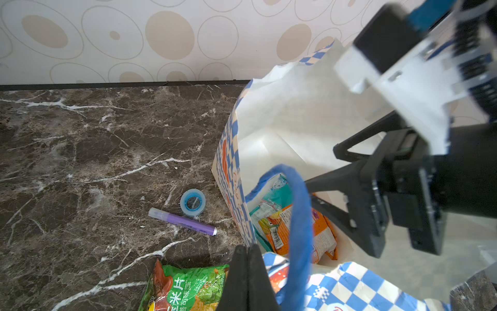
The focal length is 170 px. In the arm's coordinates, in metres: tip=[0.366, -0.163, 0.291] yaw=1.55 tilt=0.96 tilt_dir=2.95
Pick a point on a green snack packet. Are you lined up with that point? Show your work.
Green snack packet: pixel (178, 289)
Where the gripper would land if it went straight down: (214, 251)
Offset right in the image ≈ -0.053 m
Offset up in the image ≈ -0.050 m
Image right, in the arm's axes = (cos(yaw), sin(yaw)) = (cos(1.55), sin(1.55)) = (0.021, 1.000)
Image up, in the arm's axes = (-sin(yaw), cos(yaw)) = (-1.000, 0.021)
Move = offset right × image right + offset up × image up = -0.053 × (0.021, 1.000) + (-0.050) × (-1.000, 0.021) = (0.049, -0.054) m
Goal = tip + move = (0.366, -0.163) + (0.049, -0.054) = (0.415, -0.217) m
Length of the move = √(0.049² + (-0.054)²) = 0.073 m
Lined up (within 0.02 m)? 0.073 ≥ 0.02, so no
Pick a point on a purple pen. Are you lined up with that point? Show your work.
Purple pen: pixel (175, 219)
Where the gripper would land if it went straight down: (214, 251)
Offset right in the image ≈ -0.078 m
Offset up in the image ≈ 0.050 m
Image right, in the arm's axes = (cos(yaw), sin(yaw)) = (cos(1.55), sin(1.55)) = (0.021, 1.000)
Image up, in the arm's axes = (-sin(yaw), cos(yaw)) = (-1.000, 0.021)
Move = offset right × image right + offset up × image up = -0.078 × (0.021, 1.000) + 0.050 × (-1.000, 0.021) = (-0.052, -0.077) m
Goal = tip + move = (0.366, -0.163) + (-0.052, -0.077) = (0.314, -0.240) m
Length of the move = √((-0.052)² + (-0.077)²) = 0.093 m
Lined up (within 0.02 m)? 0.093 ≥ 0.02, so no
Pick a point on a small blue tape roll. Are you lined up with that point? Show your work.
Small blue tape roll: pixel (195, 193)
Where the gripper would land if it went straight down: (214, 251)
Offset right in the image ≈ -0.046 m
Offset up in the image ≈ 0.098 m
Image right, in the arm's axes = (cos(yaw), sin(yaw)) = (cos(1.55), sin(1.55)) = (0.021, 1.000)
Image up, in the arm's axes = (-sin(yaw), cos(yaw)) = (-1.000, 0.021)
Move = offset right × image right + offset up × image up = -0.046 × (0.021, 1.000) + 0.098 × (-1.000, 0.021) = (-0.099, -0.044) m
Goal = tip + move = (0.366, -0.163) + (-0.099, -0.044) = (0.267, -0.207) m
Length of the move = √((-0.099)² + (-0.044)²) = 0.108 m
Lined up (within 0.02 m)? 0.108 ≥ 0.02, so no
